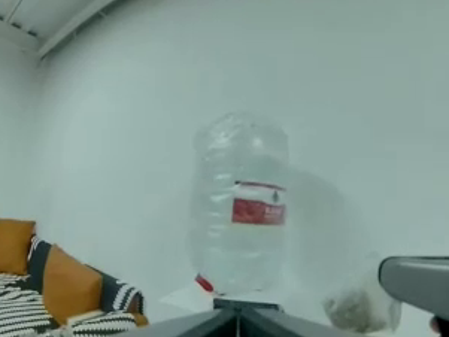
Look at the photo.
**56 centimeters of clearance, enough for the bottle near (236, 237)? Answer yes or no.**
yes

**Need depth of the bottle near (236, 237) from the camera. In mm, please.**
518 millimeters

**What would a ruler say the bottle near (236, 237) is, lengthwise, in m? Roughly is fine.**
0.45 meters

